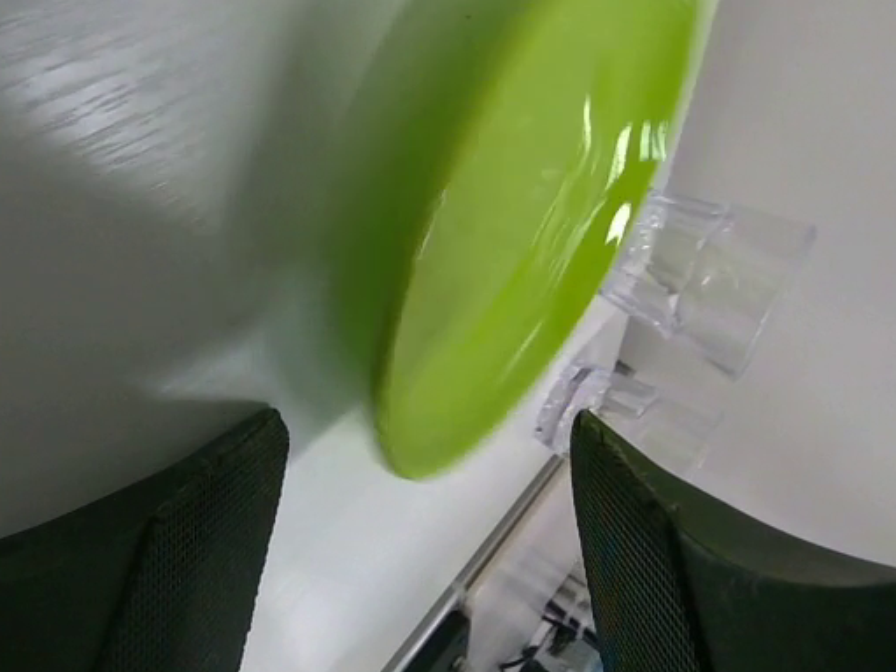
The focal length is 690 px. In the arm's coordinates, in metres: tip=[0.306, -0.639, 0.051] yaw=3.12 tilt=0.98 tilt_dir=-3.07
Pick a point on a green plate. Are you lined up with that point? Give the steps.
Green plate: pixel (546, 176)
Where the gripper would land if lowered vertically: (338, 366)
Gap right in the image ≈ 0.077 m
Gap up in the image ≈ 0.014 m
Image right, in the arm's axes = (cos(yaw), sin(yaw)) = (cos(3.12), sin(3.12)) = (-1.000, 0.022)
Image up, in the arm's axes = (-sin(yaw), cos(yaw)) = (-0.022, -1.000)
Move = gap right × image right + gap up × image up = 0.077 × (-1.000, 0.022) + 0.014 × (-0.022, -1.000) = (-0.077, -0.012) m
Goal = tip + move = (0.306, -0.639) + (-0.077, -0.012) = (0.229, -0.651) m
Distance to move = √((-0.077)² + (-0.012)²) = 0.078 m
Lined up (within 0.02 m)? 0.078 ≥ 0.02, so no
